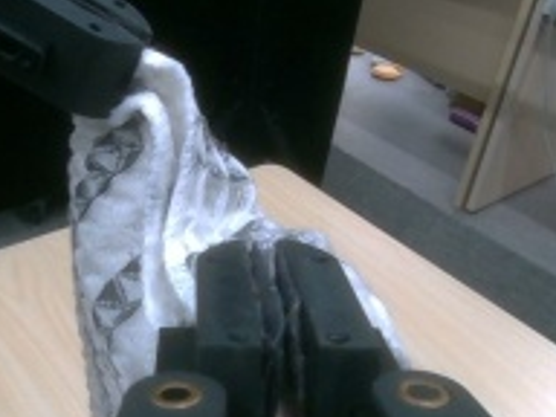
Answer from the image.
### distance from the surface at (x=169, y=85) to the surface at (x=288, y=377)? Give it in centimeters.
About 9.1 cm.

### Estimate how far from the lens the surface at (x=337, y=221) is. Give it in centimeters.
About 68.2 cm.

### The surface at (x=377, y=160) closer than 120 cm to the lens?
No.

